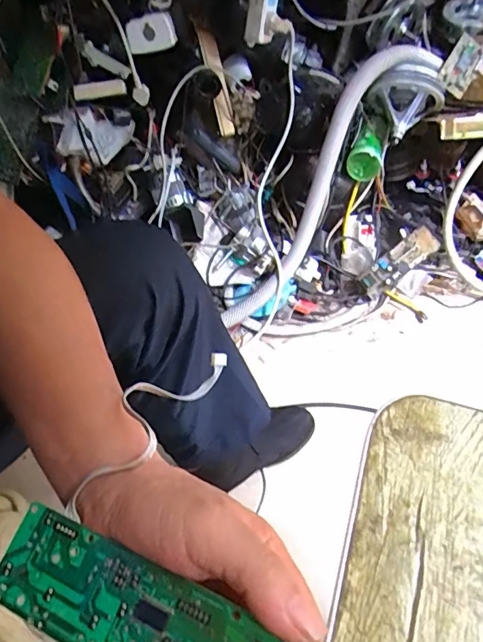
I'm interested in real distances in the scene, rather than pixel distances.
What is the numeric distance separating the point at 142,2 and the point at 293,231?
0.53m

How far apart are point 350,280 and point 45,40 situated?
29.00 inches

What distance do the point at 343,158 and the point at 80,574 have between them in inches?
35.81

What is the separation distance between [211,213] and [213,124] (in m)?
0.20

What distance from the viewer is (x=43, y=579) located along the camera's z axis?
0.762 feet

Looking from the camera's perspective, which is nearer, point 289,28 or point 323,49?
point 289,28

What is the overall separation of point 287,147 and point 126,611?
3.318 ft

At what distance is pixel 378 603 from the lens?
0.26 meters

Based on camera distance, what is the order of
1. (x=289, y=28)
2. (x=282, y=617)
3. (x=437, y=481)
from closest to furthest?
(x=282, y=617) → (x=437, y=481) → (x=289, y=28)

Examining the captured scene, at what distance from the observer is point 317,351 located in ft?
3.12

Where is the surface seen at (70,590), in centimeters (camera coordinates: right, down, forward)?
(-8.1, 12.9, 22.7)

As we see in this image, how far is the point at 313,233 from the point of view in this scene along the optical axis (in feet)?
3.32

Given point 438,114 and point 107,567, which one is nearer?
point 107,567

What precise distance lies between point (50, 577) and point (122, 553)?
39 mm

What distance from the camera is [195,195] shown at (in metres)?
1.05

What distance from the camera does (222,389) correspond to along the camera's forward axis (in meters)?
0.57

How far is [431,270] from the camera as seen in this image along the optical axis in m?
1.01

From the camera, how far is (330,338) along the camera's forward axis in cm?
96.6

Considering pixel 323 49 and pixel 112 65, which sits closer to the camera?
pixel 112 65

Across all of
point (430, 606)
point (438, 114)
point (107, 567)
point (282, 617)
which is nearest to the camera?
point (282, 617)

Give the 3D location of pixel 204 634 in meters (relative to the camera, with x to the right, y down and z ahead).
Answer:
(-0.016, 0.135, 0.204)

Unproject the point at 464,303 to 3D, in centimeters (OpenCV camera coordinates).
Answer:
(47.7, -3.7, 100.9)

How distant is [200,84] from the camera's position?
0.90 metres
